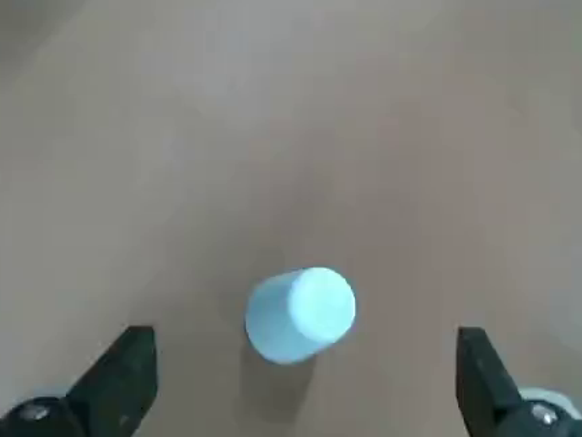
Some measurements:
In this image, is the small pale-blue tapered plastic cup narrower than 1 inch? Return a boolean. False
